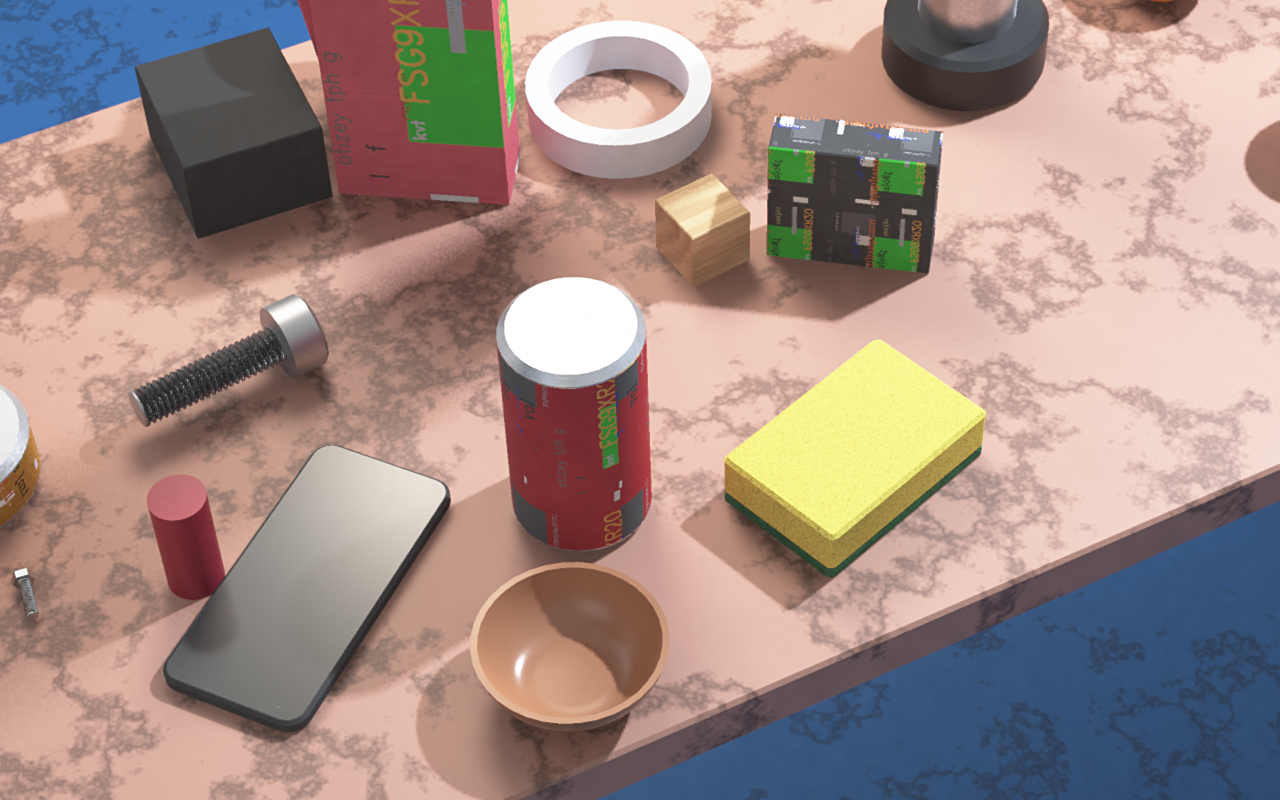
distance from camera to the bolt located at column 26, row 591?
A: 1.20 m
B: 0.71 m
A
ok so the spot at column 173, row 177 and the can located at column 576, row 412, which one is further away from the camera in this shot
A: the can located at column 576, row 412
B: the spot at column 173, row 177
B
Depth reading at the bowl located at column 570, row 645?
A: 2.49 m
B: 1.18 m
B
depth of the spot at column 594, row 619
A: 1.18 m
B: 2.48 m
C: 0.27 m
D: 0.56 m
A
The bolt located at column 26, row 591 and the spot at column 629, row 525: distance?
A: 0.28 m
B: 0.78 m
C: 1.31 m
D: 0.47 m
A
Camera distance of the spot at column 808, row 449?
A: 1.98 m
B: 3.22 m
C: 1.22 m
C
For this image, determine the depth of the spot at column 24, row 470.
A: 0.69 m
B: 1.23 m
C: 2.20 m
B
